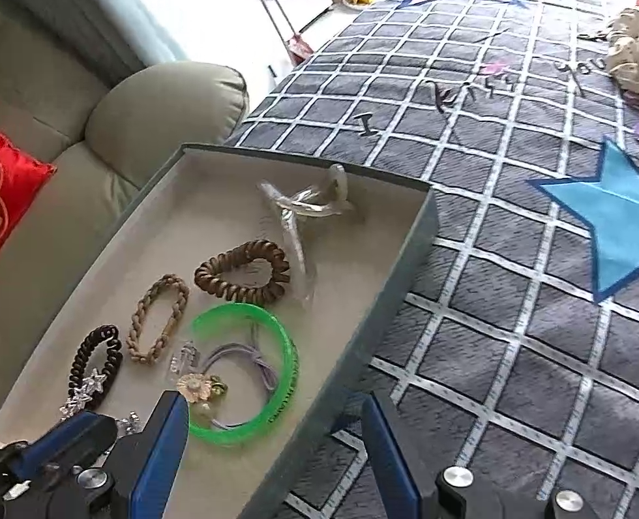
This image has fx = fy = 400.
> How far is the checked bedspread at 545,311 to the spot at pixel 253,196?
About 7.8 inches
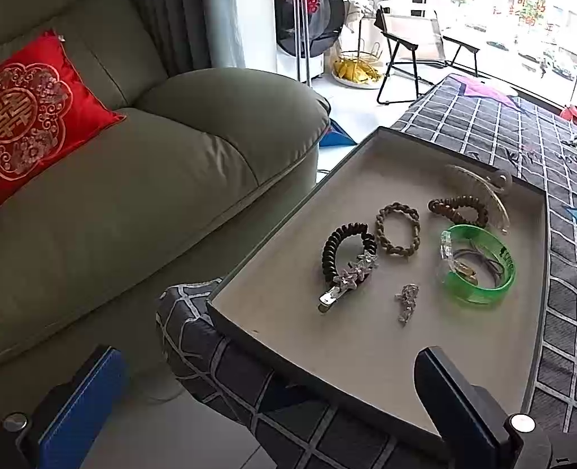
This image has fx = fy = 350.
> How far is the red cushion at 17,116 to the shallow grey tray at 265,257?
About 28.2 inches
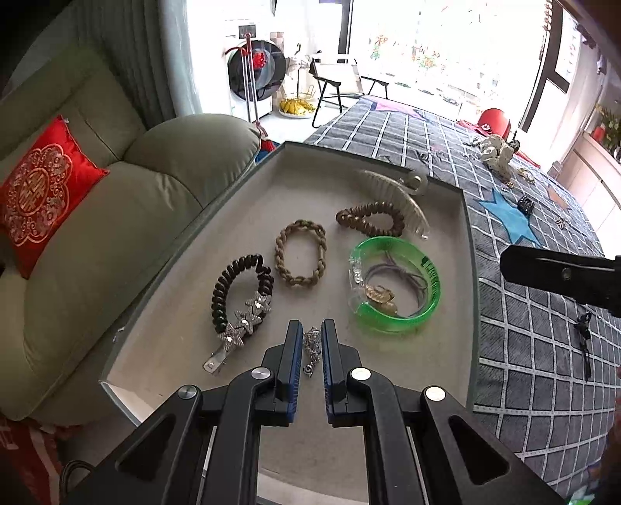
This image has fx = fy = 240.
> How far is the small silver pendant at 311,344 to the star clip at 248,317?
About 1.7 inches
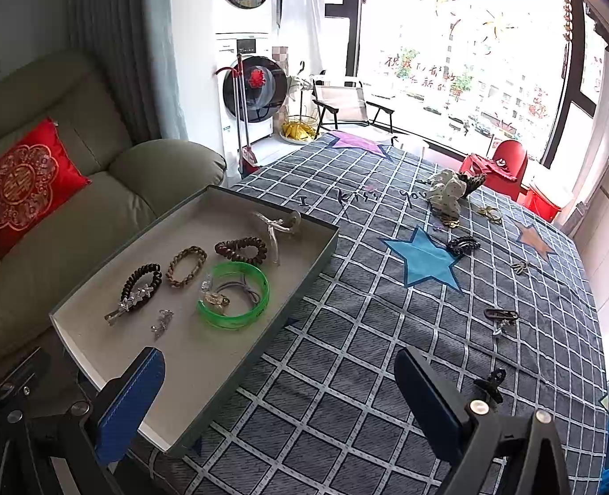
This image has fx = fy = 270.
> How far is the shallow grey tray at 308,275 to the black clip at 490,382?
About 9.0 inches
